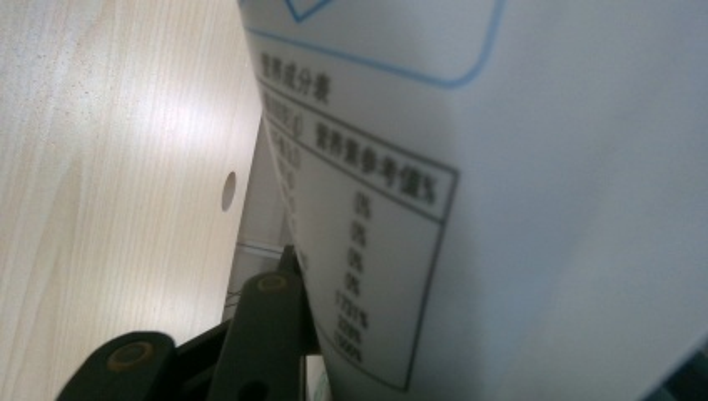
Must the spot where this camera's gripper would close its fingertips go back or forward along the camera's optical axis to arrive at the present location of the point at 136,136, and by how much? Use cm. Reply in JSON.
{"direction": "forward", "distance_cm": 10.6}

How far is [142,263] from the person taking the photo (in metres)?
0.254

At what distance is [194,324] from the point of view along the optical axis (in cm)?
38.6

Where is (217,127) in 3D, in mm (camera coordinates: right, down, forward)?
(-133, -71, 356)

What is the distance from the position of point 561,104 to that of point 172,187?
0.287 m

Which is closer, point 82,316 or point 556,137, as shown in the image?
point 556,137

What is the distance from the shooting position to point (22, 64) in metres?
0.138

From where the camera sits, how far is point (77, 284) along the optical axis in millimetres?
190

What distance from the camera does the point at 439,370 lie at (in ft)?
0.197

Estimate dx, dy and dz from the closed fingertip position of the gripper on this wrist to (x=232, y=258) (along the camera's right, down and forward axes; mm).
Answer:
(-176, 74, 392)

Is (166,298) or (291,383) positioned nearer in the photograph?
(291,383)

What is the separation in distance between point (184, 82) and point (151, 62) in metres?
0.049

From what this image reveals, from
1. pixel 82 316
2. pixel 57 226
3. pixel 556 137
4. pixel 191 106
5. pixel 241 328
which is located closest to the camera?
pixel 556 137

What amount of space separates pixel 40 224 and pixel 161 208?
0.109 meters

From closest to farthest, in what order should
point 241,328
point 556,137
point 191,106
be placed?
1. point 556,137
2. point 241,328
3. point 191,106

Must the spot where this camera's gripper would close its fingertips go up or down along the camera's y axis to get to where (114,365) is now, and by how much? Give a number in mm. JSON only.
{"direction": "down", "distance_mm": 23}

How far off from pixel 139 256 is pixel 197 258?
11.7 cm

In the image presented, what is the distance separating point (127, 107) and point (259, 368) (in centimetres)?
20.1

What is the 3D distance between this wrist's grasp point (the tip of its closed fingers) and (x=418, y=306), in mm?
56

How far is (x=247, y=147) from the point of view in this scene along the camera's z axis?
1.570 ft

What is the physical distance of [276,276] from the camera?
0.088m

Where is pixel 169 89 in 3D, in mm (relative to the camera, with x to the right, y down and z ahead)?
(-127, -77, 249)

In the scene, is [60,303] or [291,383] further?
[60,303]

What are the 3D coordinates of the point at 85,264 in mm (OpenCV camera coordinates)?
(-143, 35, 193)

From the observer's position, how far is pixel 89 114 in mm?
177

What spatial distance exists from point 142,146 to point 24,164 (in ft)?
0.280

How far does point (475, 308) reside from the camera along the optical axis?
0.055m
